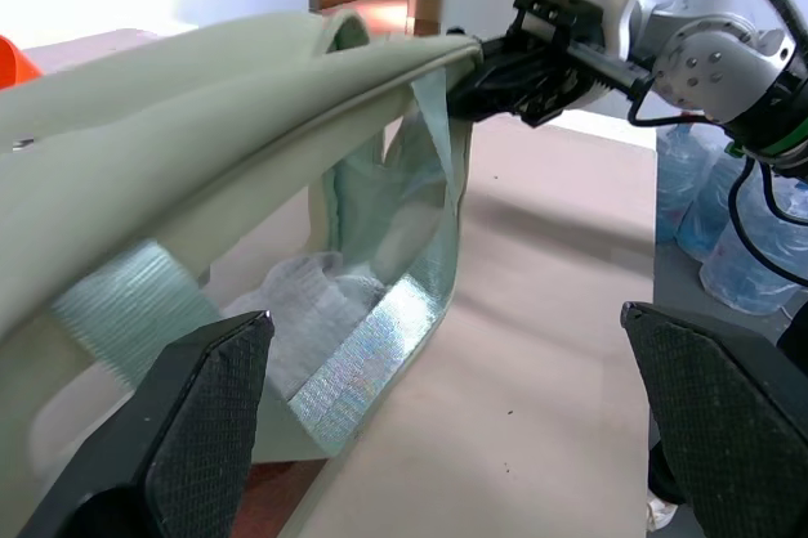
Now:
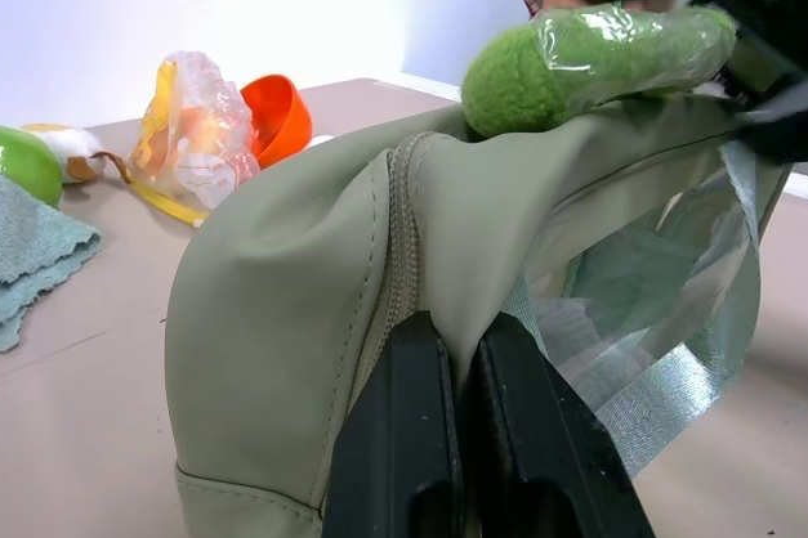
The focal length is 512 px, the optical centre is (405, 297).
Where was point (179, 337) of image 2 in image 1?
out of view
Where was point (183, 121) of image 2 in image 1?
out of view
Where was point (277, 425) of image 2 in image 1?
out of view
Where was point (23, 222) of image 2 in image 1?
out of view
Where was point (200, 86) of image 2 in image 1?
out of view
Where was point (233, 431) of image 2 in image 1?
out of view
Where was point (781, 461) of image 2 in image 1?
[522, 353]
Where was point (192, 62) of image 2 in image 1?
out of view
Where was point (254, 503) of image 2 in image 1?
out of view
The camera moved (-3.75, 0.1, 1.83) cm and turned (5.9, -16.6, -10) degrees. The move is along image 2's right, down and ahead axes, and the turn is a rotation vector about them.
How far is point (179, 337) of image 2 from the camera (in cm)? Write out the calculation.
Same point in image 1: out of view, so can't triangulate
Depth by eye ≈ 11.4 cm
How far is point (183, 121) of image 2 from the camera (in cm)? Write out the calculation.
Same point in image 1: out of view, so can't triangulate
Depth by eye ≈ 37.4 cm
